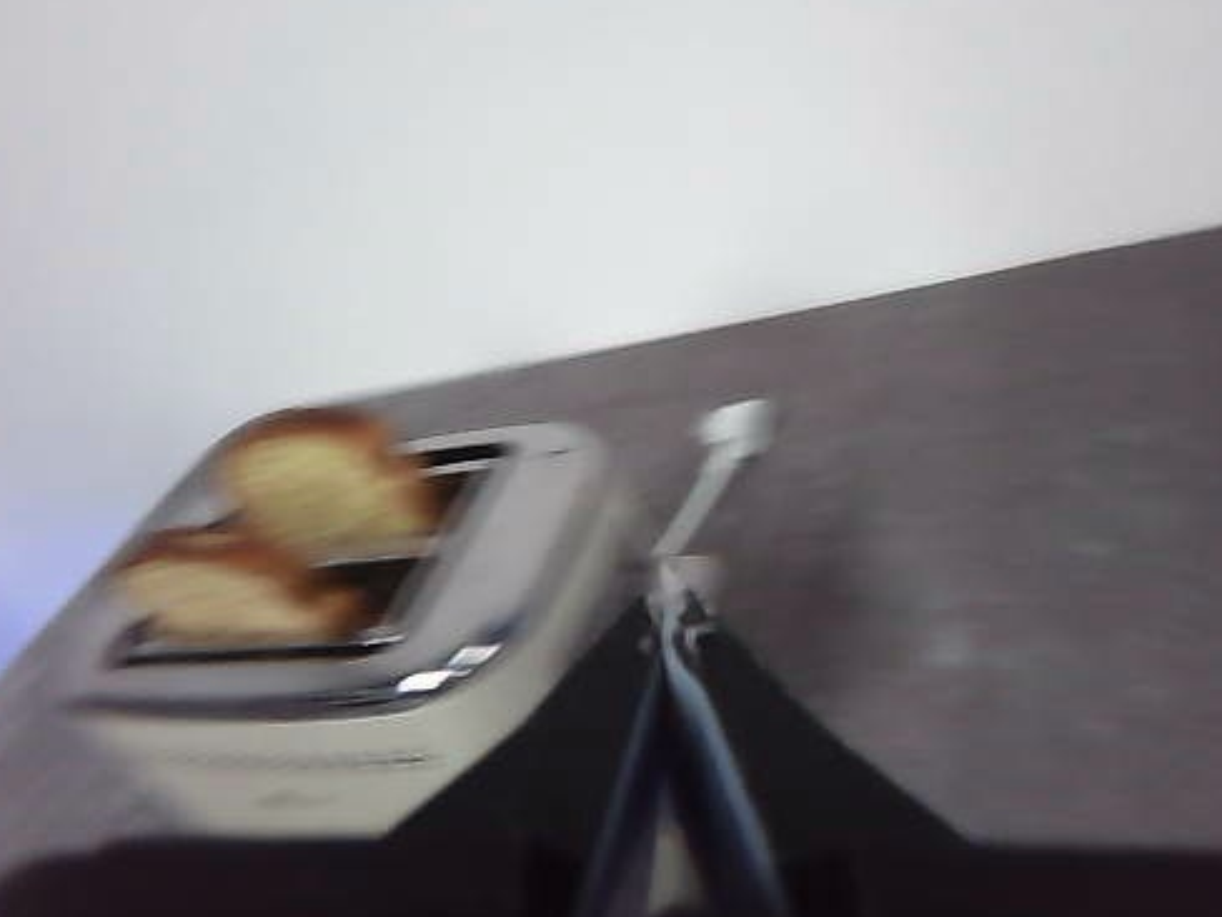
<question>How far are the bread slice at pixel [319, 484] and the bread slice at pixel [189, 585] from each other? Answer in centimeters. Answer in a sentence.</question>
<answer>From the bread slice at pixel [319, 484] to the bread slice at pixel [189, 585] it is 7.2 cm.</answer>
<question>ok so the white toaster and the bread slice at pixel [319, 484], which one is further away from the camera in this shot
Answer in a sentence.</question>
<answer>Comparing how far the white toaster and the bread slice at pixel [319, 484] are from the camera, the farther is the bread slice.</answer>
